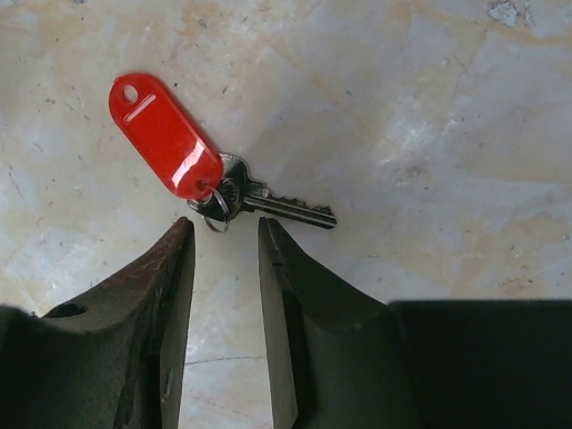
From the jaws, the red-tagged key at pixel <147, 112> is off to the left as seen in the photo.
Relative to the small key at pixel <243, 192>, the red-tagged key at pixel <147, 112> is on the left in the image.
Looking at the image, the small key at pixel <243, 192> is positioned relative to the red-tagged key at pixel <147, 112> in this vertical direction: down.
